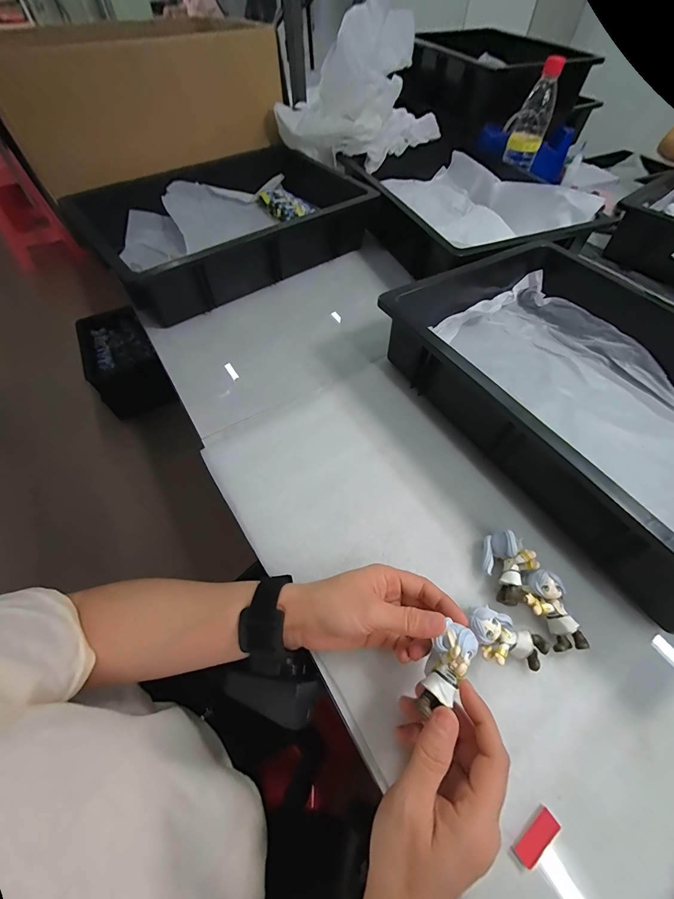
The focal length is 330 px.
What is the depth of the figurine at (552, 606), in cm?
28.6
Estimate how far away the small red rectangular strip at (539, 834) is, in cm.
22.3
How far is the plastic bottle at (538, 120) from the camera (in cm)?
68.2
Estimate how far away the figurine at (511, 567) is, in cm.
30.7
